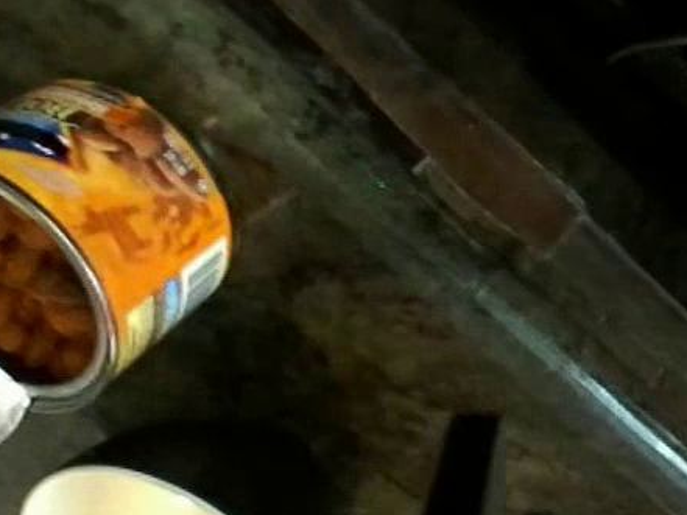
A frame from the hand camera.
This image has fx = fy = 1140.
distance from camera to the spot at column 581, row 322? Use inches. Tell me briefly.
=> It's 14.8 inches away.
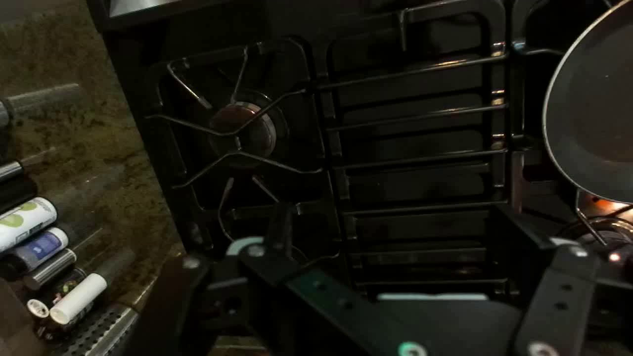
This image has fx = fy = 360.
distance from camera to the spot at column 425, row 327? Use inches. Tell me briefly.
=> It's 3.4 inches away.
